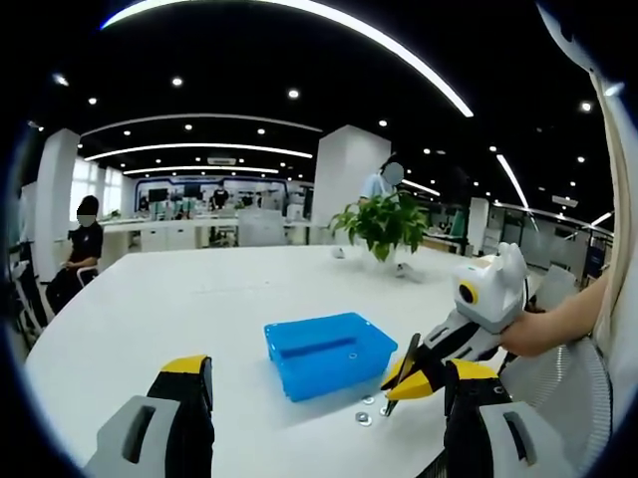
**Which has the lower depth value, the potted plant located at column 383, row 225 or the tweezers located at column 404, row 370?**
tweezers

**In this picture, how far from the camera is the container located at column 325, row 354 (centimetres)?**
32.0

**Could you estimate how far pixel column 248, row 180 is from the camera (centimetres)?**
457.2

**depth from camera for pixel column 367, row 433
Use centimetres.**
17.4

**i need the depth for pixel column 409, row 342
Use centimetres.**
36.7

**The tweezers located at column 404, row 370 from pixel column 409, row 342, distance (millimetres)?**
201

